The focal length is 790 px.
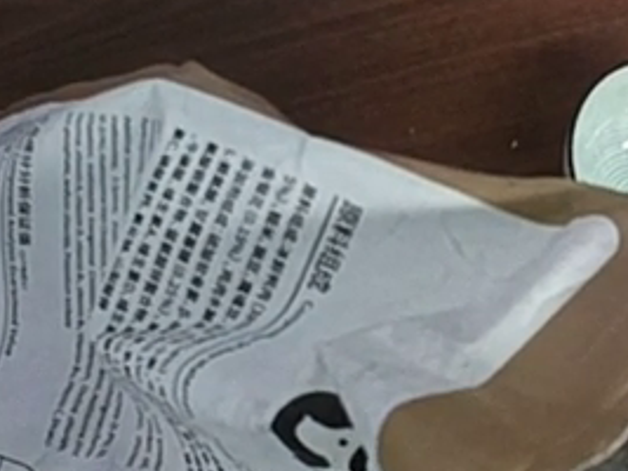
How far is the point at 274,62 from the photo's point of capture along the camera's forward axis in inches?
15.95

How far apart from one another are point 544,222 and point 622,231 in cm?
1.4

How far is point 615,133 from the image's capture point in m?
0.37

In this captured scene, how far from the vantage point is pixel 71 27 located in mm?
401

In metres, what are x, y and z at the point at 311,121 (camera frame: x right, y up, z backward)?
(-0.001, 0.057, -0.398)

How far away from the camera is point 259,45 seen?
40.6cm

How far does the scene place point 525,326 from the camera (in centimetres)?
12.2

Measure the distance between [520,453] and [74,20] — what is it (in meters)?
0.37

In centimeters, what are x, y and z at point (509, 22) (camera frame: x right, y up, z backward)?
(10.9, 11.9, -42.2)

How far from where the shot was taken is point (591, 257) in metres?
0.13

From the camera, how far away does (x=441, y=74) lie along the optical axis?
0.41 metres

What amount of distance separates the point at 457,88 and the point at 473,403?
32.2 cm

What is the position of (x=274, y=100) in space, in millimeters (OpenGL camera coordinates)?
(-21, 68, -400)

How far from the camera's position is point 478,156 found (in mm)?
401

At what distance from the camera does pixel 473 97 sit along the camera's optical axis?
40.9 centimetres
